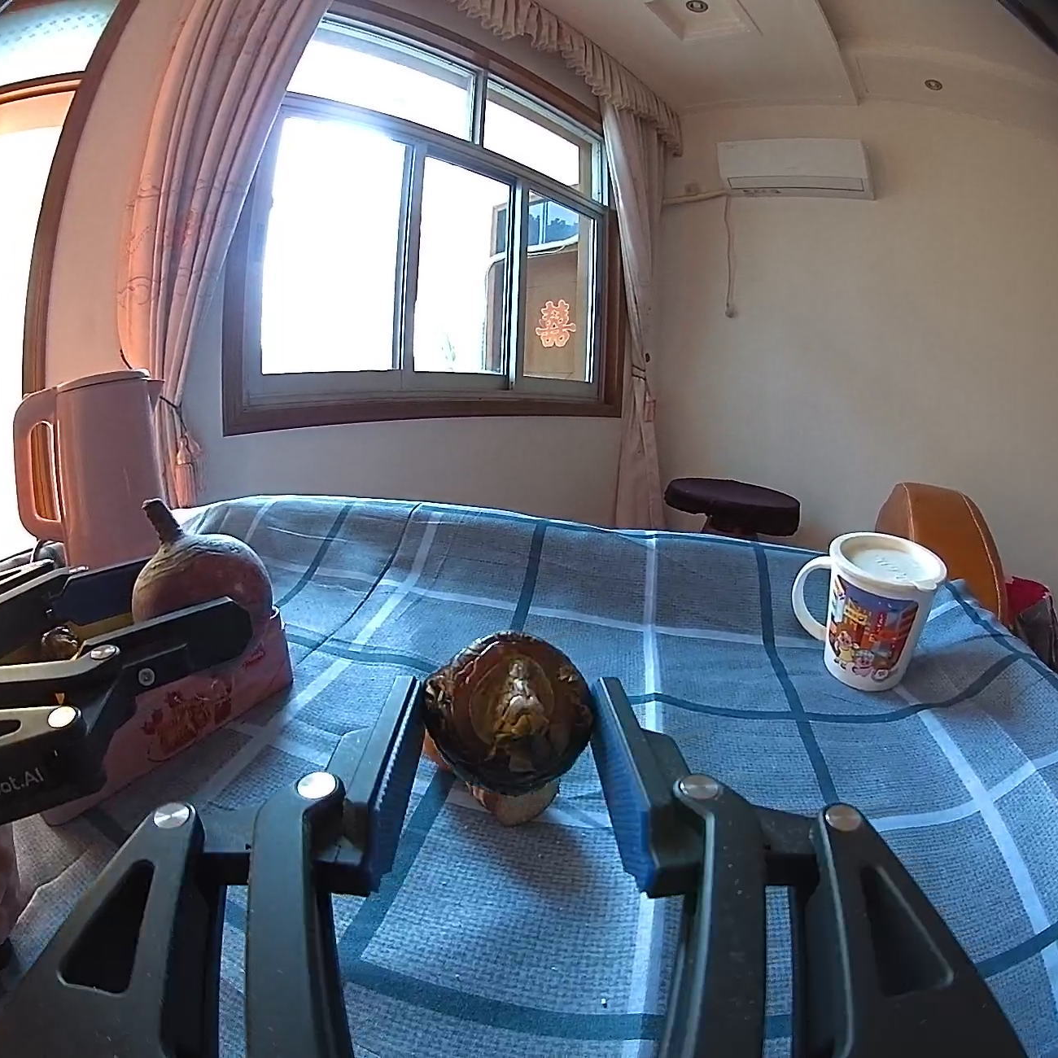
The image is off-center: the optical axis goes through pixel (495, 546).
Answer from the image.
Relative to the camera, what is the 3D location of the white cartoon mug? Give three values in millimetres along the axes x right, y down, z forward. (251, 16, 259)
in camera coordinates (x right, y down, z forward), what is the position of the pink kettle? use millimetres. (-413, -146, 368)
